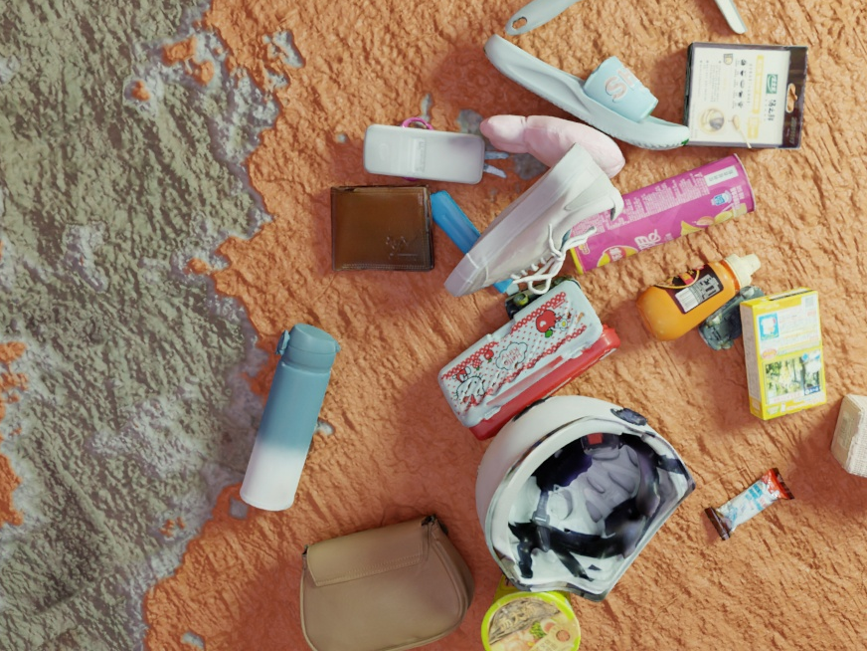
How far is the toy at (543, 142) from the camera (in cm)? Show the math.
Edge pixels: (480, 124), (625, 159)
Actual size ≈ 16.2 cm
Size in the image = √((625 - 480)² + (159 - 124)²) = 149 px
Focal length ≈ 910 px
Depth = focal length · actual size / size in the image = 910 · 16.2 / 149 = 98.9 cm
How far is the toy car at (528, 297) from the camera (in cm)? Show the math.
Edge pixels: (505, 312), (572, 276)
Actual size ≈ 8.8 cm
Size in the image = √((572 - 505)² + (312 - 276)²) = 76 px
Depth = focal length · actual size / size in the image = 910 · 8.8 / 76 = 105.4 cm
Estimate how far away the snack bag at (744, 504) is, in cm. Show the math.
Edge pixels: (713, 526), (784, 482)
Actual size ≈ 10.1 cm
Size in the image = √((784 - 713)² + (526 - 482)²) = 84 px
Depth = focal length · actual size / size in the image = 910 · 10.1 / 84 = 109.4 cm
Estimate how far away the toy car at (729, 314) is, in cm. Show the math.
Edge pixels: (706, 343), (764, 293)
Actual size ≈ 9.0 cm
Size in the image = √((764 - 706)² + (343 - 293)²) = 77 px
Depth = focal length · actual size / size in the image = 910 · 9.0 / 77 = 106.4 cm
